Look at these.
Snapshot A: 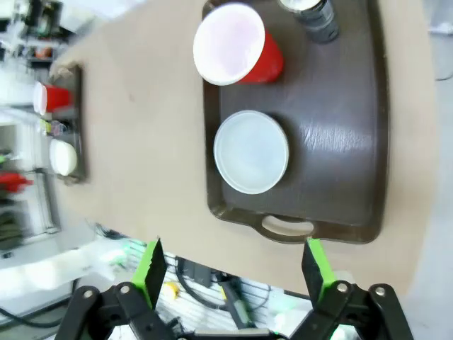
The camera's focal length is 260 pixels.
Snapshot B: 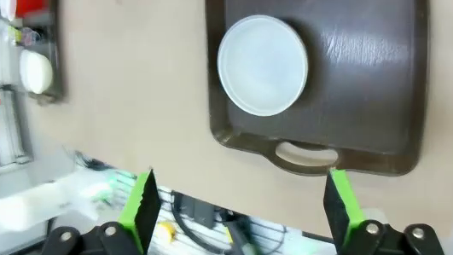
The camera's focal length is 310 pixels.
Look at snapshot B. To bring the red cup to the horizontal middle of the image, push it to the right.
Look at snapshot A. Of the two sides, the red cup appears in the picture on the left.
